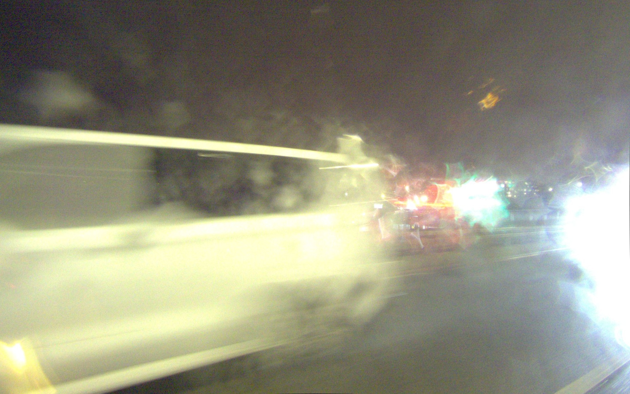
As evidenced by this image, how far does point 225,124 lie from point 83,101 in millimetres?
904

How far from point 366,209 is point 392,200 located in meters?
0.43

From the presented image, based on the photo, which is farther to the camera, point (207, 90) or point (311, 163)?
point (311, 163)

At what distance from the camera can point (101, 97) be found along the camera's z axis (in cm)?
205

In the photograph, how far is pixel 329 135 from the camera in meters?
3.07

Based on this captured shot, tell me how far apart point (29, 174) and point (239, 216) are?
1.31 metres

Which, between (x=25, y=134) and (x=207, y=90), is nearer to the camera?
(x=25, y=134)

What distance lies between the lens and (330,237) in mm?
2976

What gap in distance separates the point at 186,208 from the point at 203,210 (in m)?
0.13

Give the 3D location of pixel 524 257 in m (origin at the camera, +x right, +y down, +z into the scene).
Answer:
(5.77, 1.56, 9.01)

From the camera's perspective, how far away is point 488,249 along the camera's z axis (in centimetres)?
957

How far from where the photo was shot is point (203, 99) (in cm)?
233

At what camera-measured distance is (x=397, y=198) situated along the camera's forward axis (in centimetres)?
355

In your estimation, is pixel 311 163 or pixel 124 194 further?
pixel 311 163

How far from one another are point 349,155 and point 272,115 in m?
0.95

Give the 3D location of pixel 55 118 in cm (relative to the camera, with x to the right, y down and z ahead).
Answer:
(-163, -49, 201)

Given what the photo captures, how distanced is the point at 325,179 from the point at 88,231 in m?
1.84

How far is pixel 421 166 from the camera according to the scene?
3.49 meters

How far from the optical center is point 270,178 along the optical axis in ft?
8.98

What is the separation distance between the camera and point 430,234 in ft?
26.9

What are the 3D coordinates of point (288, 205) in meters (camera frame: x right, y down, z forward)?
(-0.25, 0.05, 2.77)

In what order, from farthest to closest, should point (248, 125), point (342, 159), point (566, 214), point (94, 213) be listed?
point (566, 214) > point (342, 159) > point (248, 125) > point (94, 213)

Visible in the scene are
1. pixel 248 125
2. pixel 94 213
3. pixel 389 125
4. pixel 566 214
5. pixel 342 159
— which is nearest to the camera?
pixel 94 213
